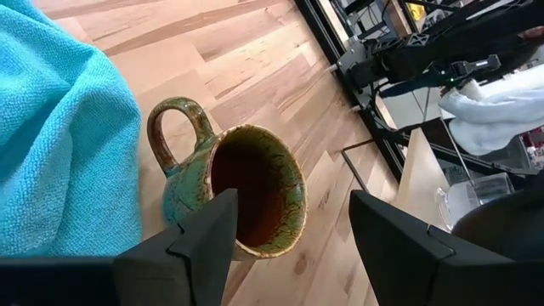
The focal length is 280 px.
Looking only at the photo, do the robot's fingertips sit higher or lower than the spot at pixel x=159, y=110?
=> lower
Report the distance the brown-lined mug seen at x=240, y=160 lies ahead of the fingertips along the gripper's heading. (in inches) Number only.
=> 5.6
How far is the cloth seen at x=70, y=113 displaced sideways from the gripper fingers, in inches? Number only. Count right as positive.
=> -6.0
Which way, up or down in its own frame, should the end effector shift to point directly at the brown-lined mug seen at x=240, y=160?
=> down
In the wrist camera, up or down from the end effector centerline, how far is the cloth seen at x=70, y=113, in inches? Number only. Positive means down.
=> -0.7
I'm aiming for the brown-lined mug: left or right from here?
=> left
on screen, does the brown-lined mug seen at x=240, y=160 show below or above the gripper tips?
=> above
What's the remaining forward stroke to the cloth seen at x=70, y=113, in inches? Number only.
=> 3.6
